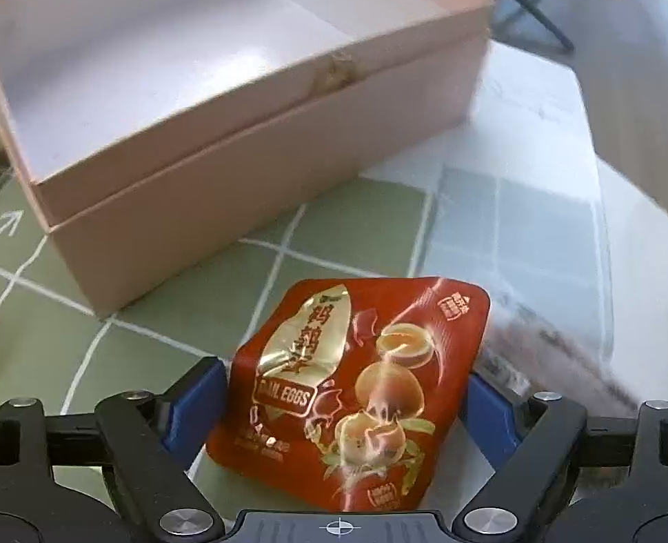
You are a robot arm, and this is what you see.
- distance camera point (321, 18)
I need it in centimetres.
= 29.2
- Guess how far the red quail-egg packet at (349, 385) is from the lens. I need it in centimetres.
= 13.0
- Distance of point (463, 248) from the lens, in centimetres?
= 20.0
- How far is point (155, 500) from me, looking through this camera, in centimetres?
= 6.5
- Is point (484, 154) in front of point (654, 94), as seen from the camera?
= yes
